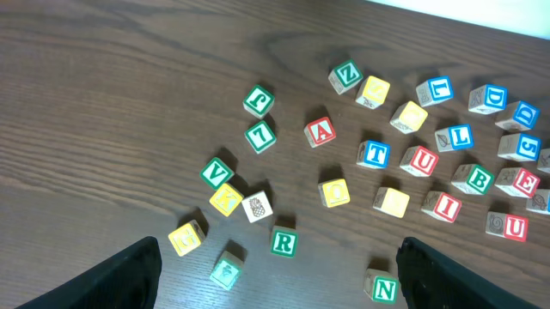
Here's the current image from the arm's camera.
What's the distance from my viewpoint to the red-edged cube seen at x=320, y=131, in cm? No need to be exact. 36cm
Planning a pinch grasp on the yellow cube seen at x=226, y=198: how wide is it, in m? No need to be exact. 0.03m
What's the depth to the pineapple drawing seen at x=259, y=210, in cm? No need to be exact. 34cm
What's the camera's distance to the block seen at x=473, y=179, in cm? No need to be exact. 36cm
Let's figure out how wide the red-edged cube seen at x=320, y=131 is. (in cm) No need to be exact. 3cm
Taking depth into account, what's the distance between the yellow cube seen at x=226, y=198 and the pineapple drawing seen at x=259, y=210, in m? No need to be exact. 0.04m
